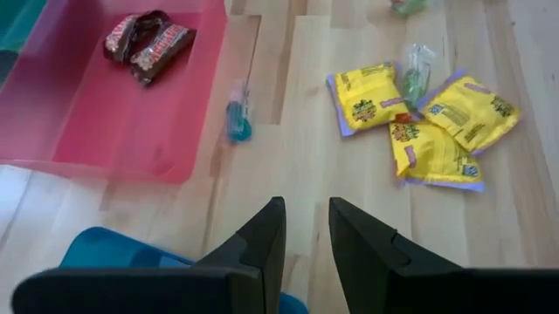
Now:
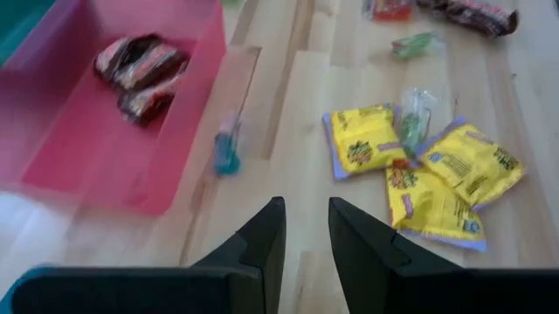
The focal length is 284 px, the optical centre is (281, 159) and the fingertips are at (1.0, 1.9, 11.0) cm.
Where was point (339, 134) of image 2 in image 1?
[343, 94]
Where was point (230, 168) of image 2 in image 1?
[244, 134]
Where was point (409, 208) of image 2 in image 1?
[412, 158]
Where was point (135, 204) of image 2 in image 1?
[159, 175]
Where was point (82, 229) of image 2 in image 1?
[115, 199]
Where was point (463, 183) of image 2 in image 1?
[462, 131]
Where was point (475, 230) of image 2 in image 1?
[473, 174]
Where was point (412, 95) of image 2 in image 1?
[412, 51]
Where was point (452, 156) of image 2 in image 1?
[451, 107]
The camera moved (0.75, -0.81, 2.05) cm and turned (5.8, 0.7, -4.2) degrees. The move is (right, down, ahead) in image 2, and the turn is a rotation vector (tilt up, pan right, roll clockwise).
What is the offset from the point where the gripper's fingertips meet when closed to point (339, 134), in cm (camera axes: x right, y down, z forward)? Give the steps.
Same point in image 1: (343, 94)
Lens distortion: small
With the camera's turn undone = (343, 94) rotated by (-5.8, -0.7, 4.2) degrees = (342, 128)
Shift in y = 128 - 134 = -6 px, too small to triangulate
Depth ~ 28.1 cm
Right of the camera = (x - centre x) * depth / focal length = (339 - 281) * 28.1 / 284 = 5.7 cm
Down from the camera = (y - centre y) * depth / focal length = (134 - 159) * 28.1 / 284 = -2.5 cm
Offset = (right, down, depth) - fingertips = (5.7, -2.5, 28.1) - (1.0, 1.9, 11.0) = (4.7, -4.4, 17.1) cm
Would the fingertips close on that exact spot? no
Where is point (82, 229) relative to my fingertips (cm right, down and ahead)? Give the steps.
Same point in image 1: (115, 199)
Lens distortion: small
With the camera's turn undone = (115, 199) rotated by (-5.8, -0.7, 4.2) degrees = (104, 216)
Shift in x = 104 - 82 = 22 px
Pixels from centre = 104 - 281 = -177 px
Depth = (focal length * move right - pixels from centre * move ahead) / shift = (284 * 0.75 - (-177) * 2.05) / 22 = (213 - (-362.85)) / 22 = 575.85 / 22 = 26.2 cm
Right of the camera ~ -18.7 cm
Down from the camera ~ 6.6 cm
Offset = (right, down, depth) - fingertips = (-18.7, 6.6, 26.2) - (1.0, 1.9, 11.0) = (-19.7, 4.7, 15.2) cm
Would the fingertips close on that exact spot? no
